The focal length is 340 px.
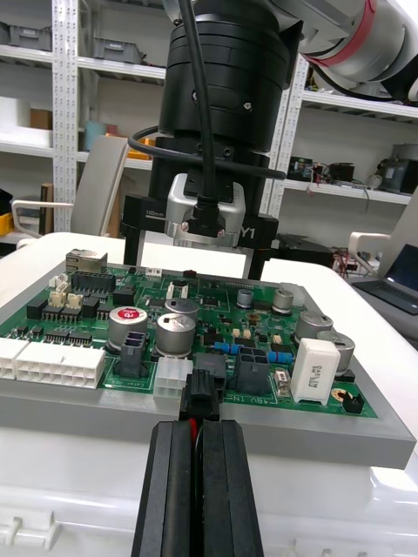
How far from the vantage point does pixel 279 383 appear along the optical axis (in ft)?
0.48

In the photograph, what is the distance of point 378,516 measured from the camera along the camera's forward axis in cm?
14.6

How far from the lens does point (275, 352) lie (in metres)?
0.17

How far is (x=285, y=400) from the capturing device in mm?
142

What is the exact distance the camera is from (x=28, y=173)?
2.64 m

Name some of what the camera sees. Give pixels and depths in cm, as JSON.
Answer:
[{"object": "black plug", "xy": [202, 395], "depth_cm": 11.4}, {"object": "white socket", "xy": [173, 375], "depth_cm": 13.5}, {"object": "white block", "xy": [316, 370], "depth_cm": 13.7}, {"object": "board", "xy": [209, 315], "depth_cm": 21.2}]

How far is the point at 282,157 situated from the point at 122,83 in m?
1.32

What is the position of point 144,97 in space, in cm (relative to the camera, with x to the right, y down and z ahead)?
(-45.9, -135.6, 254.8)

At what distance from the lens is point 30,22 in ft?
7.42

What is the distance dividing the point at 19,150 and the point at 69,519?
2541 mm

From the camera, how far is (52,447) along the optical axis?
0.454 feet

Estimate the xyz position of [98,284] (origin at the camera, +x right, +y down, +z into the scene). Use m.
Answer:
(-0.070, 0.005, 0.224)

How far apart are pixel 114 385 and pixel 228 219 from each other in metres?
0.12

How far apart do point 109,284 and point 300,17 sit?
0.24 meters

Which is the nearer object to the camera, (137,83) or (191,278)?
(191,278)

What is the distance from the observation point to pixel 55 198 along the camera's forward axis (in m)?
2.37

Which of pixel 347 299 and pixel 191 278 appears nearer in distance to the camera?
pixel 191 278

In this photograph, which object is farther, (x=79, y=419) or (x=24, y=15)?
(x=24, y=15)
